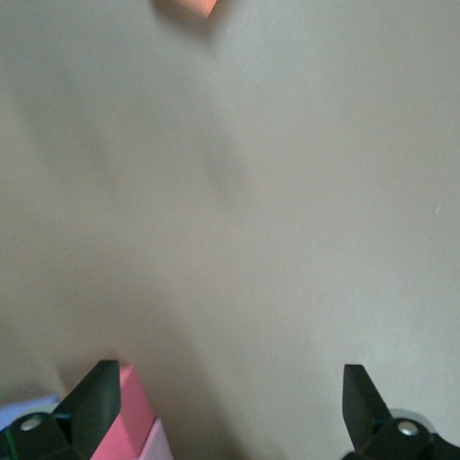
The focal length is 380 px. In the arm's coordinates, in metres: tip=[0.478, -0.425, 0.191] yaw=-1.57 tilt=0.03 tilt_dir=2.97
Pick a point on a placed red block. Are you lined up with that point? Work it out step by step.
Placed red block: at (133, 407)
Going straight down, the gripper lands at: (246, 281)
Offset right in the image ≈ -0.105 m
Offset up in the image ≈ -0.109 m
Image right, in the arm's axes = (cos(yaw), sin(yaw)) = (cos(-1.57), sin(-1.57)) = (0.001, -1.000)
Image up, in the arm's axes = (-sin(yaw), cos(yaw)) = (1.000, 0.001)
Move = offset right × image right + offset up × image up = -0.105 × (0.001, -1.000) + (-0.109) × (1.000, 0.001) = (-0.109, 0.105) m
New position = tip + move = (0.478, -0.425) + (-0.109, 0.105) = (0.369, -0.320) m
Length of the move = √((-0.109)² + 0.105²) = 0.151 m
Lined up (within 0.02 m)? 0.151 ≥ 0.02, so no
